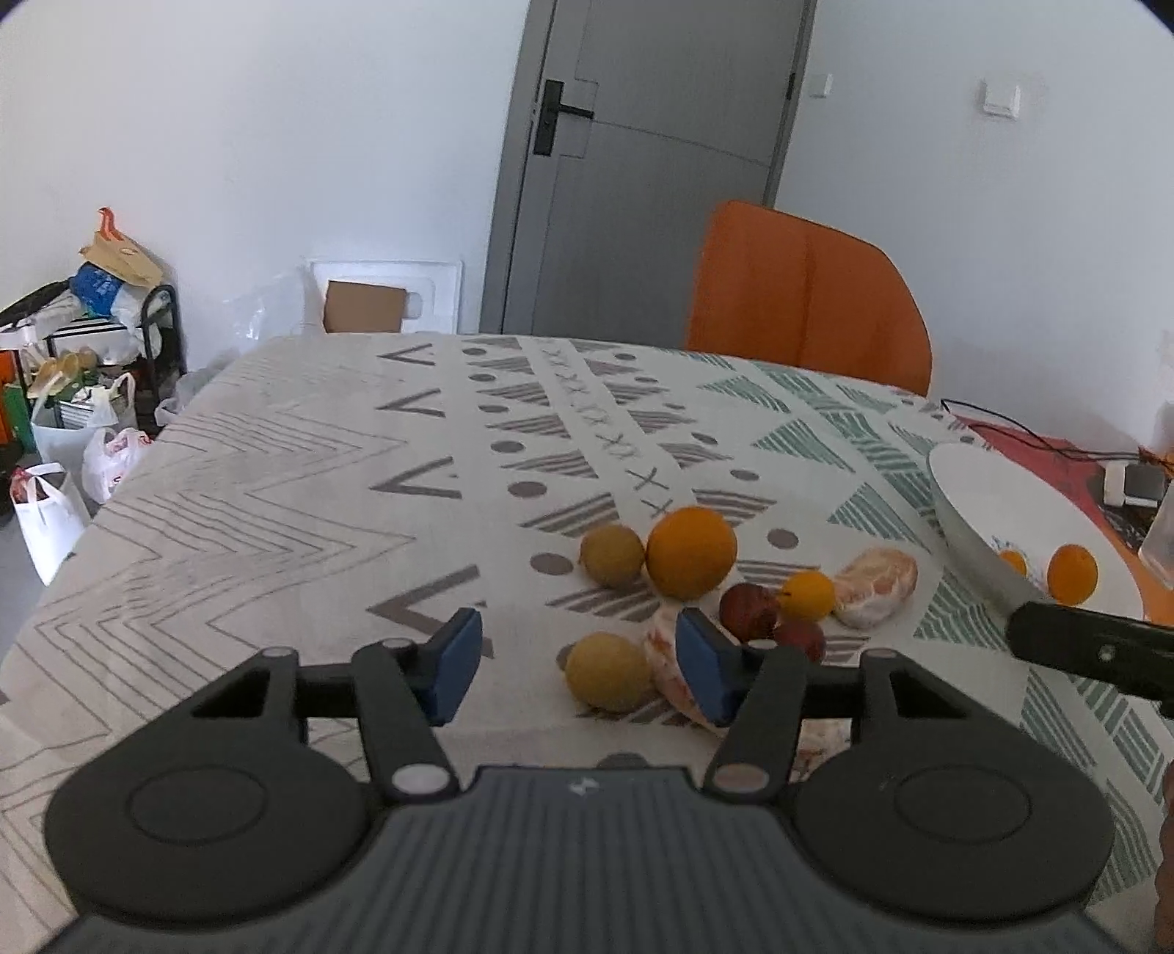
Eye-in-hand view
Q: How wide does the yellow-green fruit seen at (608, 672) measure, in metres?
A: In reality, the yellow-green fruit seen at (608, 672) is 0.027 m wide.
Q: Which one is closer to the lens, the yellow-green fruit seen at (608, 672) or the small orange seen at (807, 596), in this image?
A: For the yellow-green fruit seen at (608, 672) versus the small orange seen at (807, 596), closer to the camera is the yellow-green fruit.
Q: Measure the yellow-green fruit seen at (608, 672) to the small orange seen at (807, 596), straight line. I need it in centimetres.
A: The direct distance between the yellow-green fruit seen at (608, 672) and the small orange seen at (807, 596) works out to 10.0 cm.
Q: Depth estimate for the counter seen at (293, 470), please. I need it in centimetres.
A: Seen from the camera, the counter seen at (293, 470) lies at a depth of 24.9 cm.
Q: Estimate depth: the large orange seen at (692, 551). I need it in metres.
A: The large orange seen at (692, 551) appears at a camera distance of 0.210 m.
